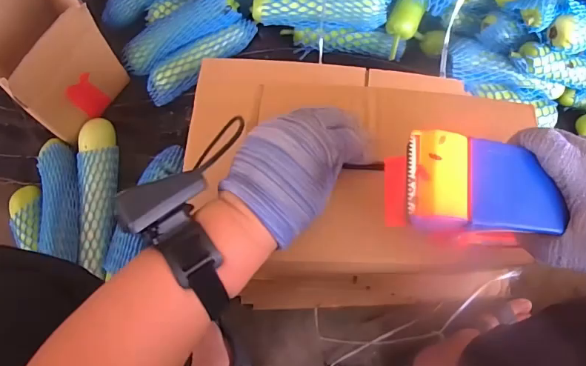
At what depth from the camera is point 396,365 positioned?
68.3 centimetres

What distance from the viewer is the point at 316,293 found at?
0.708m

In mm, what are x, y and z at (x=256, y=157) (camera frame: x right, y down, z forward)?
(-27, -19, 335)

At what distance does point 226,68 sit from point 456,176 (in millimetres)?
500

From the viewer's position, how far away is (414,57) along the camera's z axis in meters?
0.831

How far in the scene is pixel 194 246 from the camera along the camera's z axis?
0.995 ft

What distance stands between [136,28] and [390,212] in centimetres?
81.4

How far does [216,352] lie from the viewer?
0.620 metres

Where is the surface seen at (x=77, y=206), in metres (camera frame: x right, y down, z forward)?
(-0.380, 0.025, 0.728)

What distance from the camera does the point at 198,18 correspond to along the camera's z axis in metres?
0.784

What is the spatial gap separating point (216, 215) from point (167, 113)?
56.1 cm

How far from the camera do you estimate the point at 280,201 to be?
329mm

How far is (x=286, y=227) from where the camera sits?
335 millimetres

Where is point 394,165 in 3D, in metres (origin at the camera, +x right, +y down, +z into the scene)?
(0.069, -0.012, 0.304)

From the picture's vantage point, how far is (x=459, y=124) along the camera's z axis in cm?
40.6
